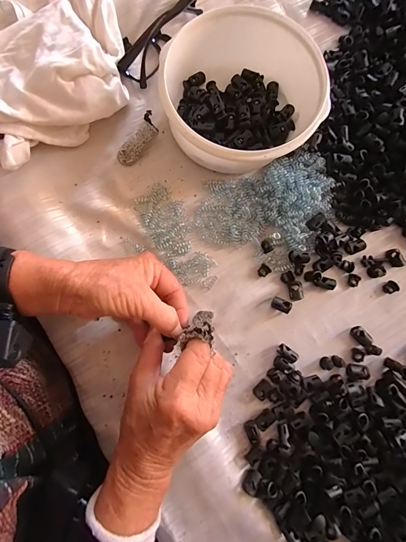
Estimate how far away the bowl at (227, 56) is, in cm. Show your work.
Edge pixels: (158, 89), (330, 89)
Actual size ≈ 18.1 cm
Size in the image = 330 − 158 = 172 px
Focal length ≈ 300 px
Distance = focal length × actual size ÷ size in the image = 300 × 18.1 ÷ 172 = 31.6 cm
